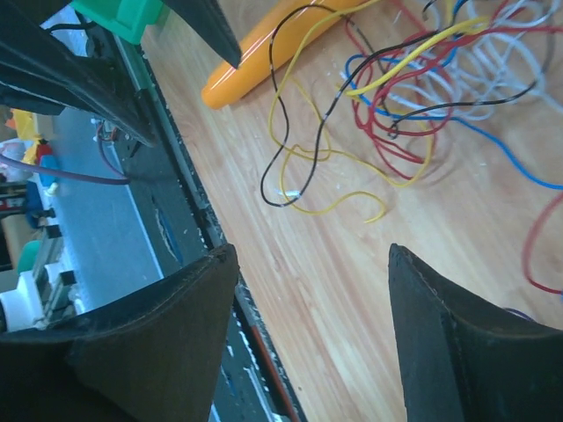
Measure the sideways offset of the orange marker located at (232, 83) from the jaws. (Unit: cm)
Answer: 6.9 centimetres left
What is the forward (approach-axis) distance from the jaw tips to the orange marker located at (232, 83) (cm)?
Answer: 19.2 centimetres
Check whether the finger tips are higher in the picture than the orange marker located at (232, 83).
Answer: no
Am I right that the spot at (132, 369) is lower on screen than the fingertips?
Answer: yes
